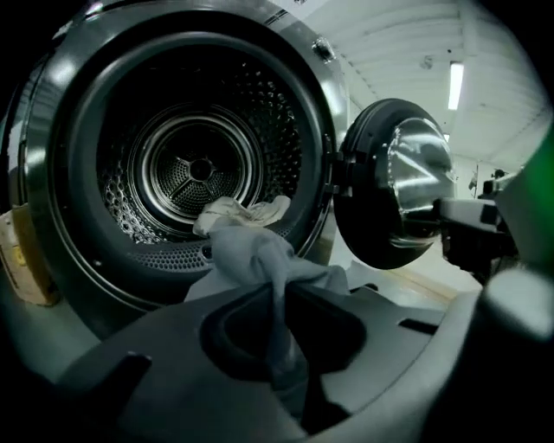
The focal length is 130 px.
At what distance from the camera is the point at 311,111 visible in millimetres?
199

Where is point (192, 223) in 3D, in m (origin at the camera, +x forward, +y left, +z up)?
(0.517, 0.374, -0.013)

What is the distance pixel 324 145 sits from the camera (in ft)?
0.79

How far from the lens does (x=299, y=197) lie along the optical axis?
0.983 feet

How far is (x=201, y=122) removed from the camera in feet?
1.42

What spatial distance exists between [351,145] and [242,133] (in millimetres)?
513

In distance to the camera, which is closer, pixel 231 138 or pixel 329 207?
pixel 329 207

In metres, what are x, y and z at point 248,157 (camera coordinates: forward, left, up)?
(0.591, 0.144, 0.311)

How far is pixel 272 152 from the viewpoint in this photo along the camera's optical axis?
53.7 cm

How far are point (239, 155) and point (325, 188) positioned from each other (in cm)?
49.3

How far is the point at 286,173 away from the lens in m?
0.49

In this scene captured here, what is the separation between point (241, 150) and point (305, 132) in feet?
1.44

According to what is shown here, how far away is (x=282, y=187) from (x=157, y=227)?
534 millimetres

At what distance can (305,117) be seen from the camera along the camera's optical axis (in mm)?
205

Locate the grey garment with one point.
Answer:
(259, 255)

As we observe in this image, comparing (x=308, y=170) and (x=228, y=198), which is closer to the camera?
(x=308, y=170)

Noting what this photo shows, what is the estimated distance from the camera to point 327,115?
8.51 inches
